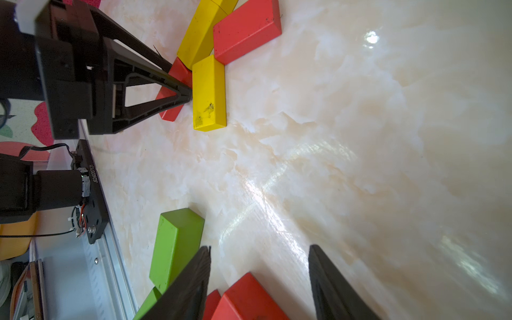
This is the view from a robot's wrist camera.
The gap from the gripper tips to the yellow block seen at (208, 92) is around 130 mm.
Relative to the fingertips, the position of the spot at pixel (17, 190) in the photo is higher.
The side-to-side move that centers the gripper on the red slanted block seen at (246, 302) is 8 mm left.
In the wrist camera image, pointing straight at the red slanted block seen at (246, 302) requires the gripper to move down.
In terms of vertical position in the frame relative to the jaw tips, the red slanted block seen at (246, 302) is further down.
